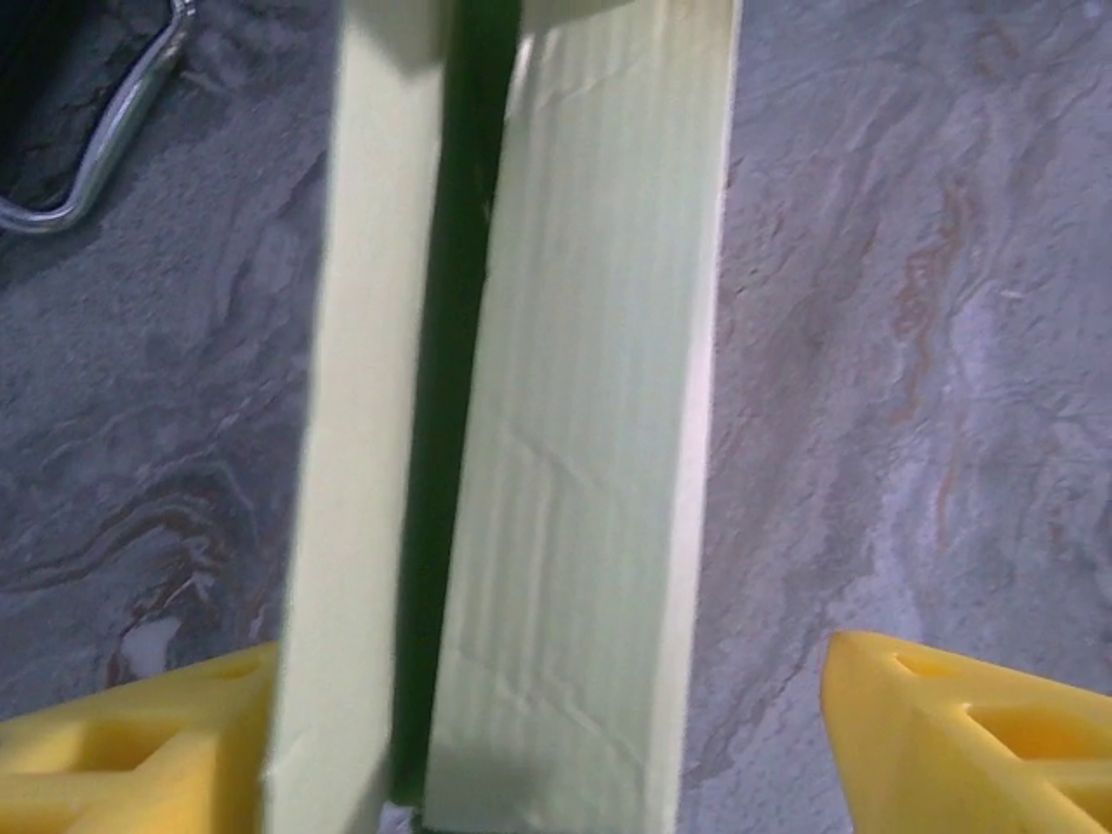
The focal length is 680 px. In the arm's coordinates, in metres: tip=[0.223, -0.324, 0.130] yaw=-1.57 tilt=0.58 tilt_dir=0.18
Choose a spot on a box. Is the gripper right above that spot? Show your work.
Box: pixel (496, 565)
Spot straight below the gripper: (574, 674)
Error right in the picture ≈ -0.005 m
Error up in the picture ≈ 0.016 m
Picture right, in the arm's axes = (cos(yaw), sin(yaw)) = (cos(-1.57), sin(-1.57)) = (0.001, -1.000)
Picture up, in the arm's axes = (-sin(yaw), cos(yaw)) = (1.000, 0.001)
Move = error right · picture right + error up · picture up = -0.005 · (0.001, -1.000) + 0.016 · (1.000, 0.001) = (0.016, 0.005) m
Target = tip + move = (0.223, -0.324) + (0.016, 0.005) = (0.239, -0.319) m
Distance to move = √(0.016² + 0.005²) = 0.017 m
Lined up (within 0.02 m)? 0.017 < 0.02, so yes
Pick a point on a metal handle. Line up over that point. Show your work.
Metal handle: pixel (129, 105)
Spot straight below the gripper: (574, 674)
Error right in the picture ≈ -0.161 m
Error up in the picture ≈ 0.156 m
Picture right, in the arm's axes = (cos(yaw), sin(yaw)) = (cos(-1.57), sin(-1.57)) = (0.001, -1.000)
Picture up, in the arm's axes = (-sin(yaw), cos(yaw)) = (1.000, 0.001)
Move = error right · picture right + error up · picture up = -0.161 · (0.001, -1.000) + 0.156 · (1.000, 0.001) = (0.156, 0.161) m
Target = tip + move = (0.223, -0.324) + (0.156, 0.161) = (0.379, -0.163) m
Distance to move = √(0.156² + 0.161²) = 0.224 m
Lined up to begin with (within 0.02 m)? 0.224 ≥ 0.02, so no
